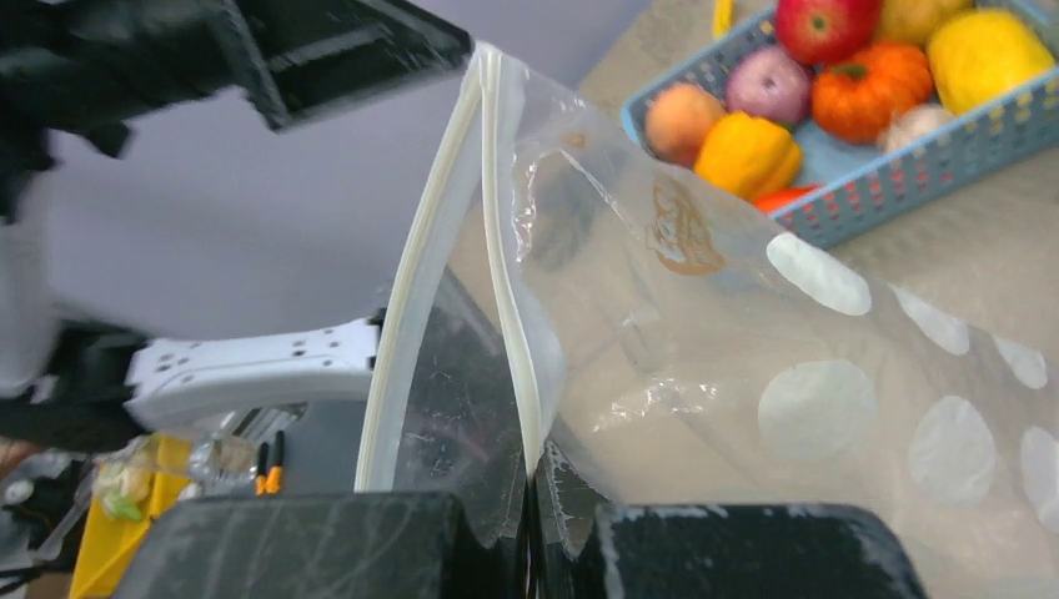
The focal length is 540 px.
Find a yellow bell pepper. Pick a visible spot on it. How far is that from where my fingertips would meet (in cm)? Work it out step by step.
Where the fingertips would meet: at (530, 440), depth ≈ 14.6 cm
Yellow bell pepper: at (748, 161), depth ≈ 43.7 cm
Ahead = object depth - fingertip depth = 43.7 - 14.6 = 29.1 cm
Right of the fingertips ≈ 17.2 cm
Down from the fingertips ≈ -15.3 cm
Total distance = √(ahead² + right² + down²) = √(29.1² + 17.2² + (-15.3)²) = 37.1 cm
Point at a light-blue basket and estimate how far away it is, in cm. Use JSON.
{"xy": [877, 186], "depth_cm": 37.7}
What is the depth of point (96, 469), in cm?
128.1
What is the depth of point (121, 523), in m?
1.05
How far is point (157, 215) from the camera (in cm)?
60.8
